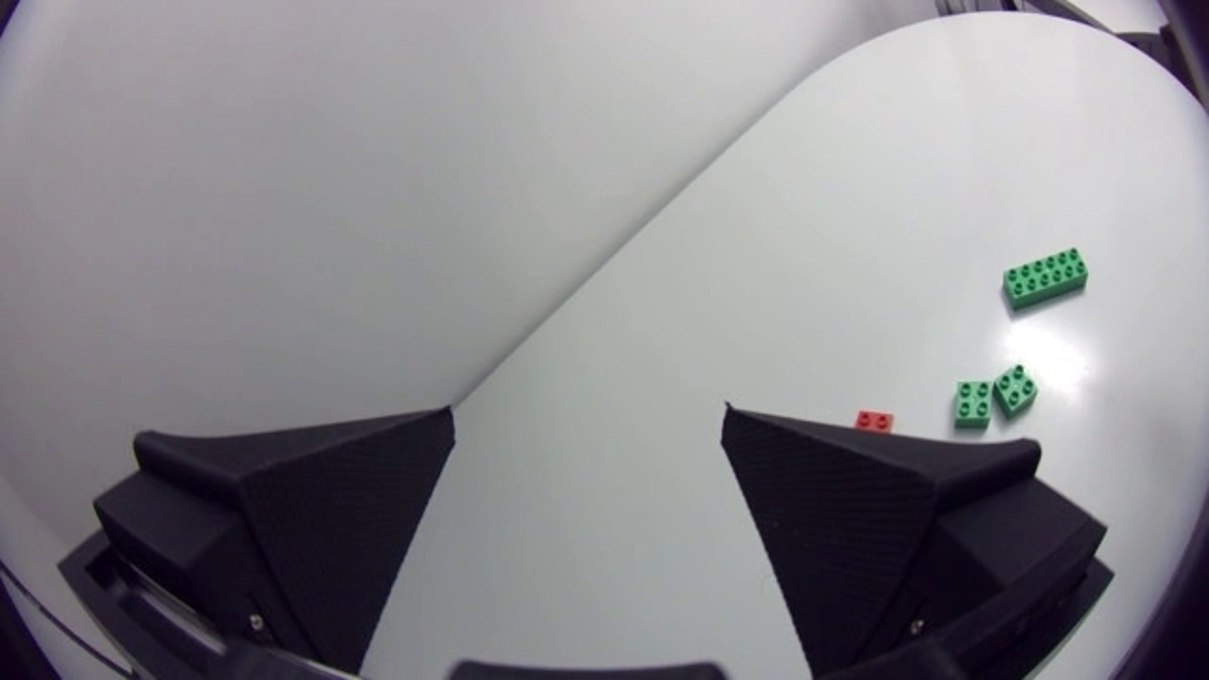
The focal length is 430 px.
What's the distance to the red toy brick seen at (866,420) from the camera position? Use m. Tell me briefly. Around 0.282 meters.
